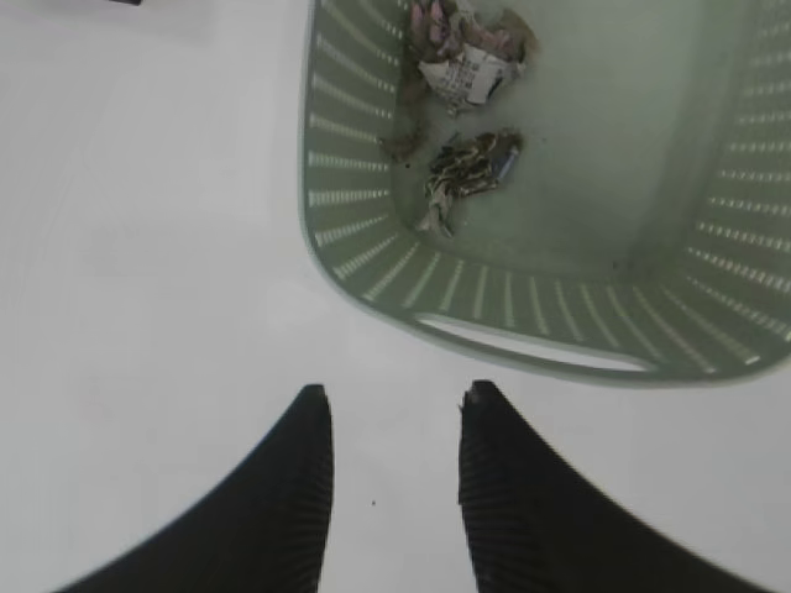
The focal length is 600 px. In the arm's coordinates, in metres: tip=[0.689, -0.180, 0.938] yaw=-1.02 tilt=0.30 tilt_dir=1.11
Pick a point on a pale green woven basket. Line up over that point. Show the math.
Pale green woven basket: pixel (630, 250)
Where the gripper would land: (426, 309)
Offset right in the image ≈ 0.076 m
Offset up in the image ≈ 0.012 m
Image right, in the arm's axes = (cos(yaw), sin(yaw)) = (cos(-1.02), sin(-1.02)) = (0.523, -0.852)
Image up, in the arm's axes = (-sin(yaw), cos(yaw)) = (0.852, 0.523)
Move = offset right · image right + offset up · image up = 0.076 · (0.523, -0.852) + 0.012 · (0.852, 0.523) = (0.050, -0.058) m
Target = tip + move = (0.689, -0.180) + (0.050, -0.058) = (0.739, -0.238) m
Length of the move = √(0.050² + (-0.058)²) = 0.077 m
Lined up before the move (within 0.02 m)? 0.077 ≥ 0.02, so no
